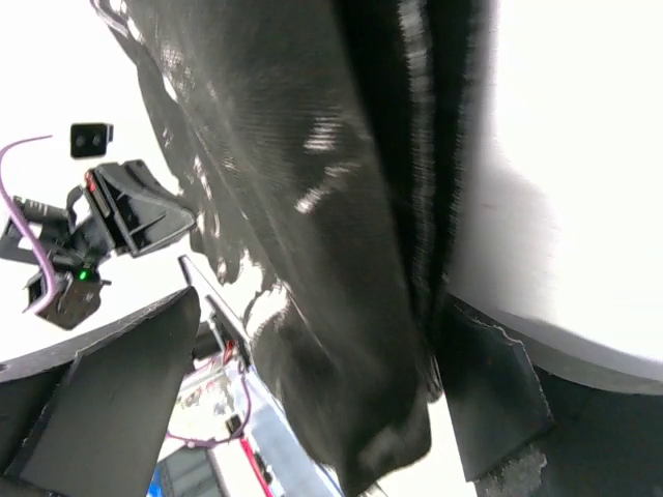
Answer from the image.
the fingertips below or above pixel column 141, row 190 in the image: Below.
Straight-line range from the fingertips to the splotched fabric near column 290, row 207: 4.9 centimeters.
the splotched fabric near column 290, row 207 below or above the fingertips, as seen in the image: Above.
